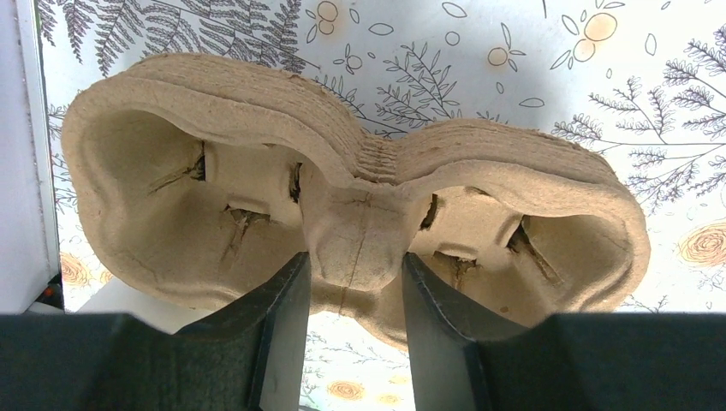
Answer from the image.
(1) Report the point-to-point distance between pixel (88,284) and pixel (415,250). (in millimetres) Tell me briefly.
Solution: Somewhere around 271 millimetres.
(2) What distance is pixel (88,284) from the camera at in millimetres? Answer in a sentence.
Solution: It's roughly 288 millimetres from the lens.
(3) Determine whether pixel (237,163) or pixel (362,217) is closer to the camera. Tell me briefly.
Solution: Pixel (362,217).
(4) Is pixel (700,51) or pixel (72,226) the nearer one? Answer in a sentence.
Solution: It looks like pixel (700,51) is nearer.
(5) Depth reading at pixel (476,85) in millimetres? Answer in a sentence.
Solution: It's 173 millimetres away.
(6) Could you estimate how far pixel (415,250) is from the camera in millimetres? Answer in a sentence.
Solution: I'd estimate 172 millimetres.
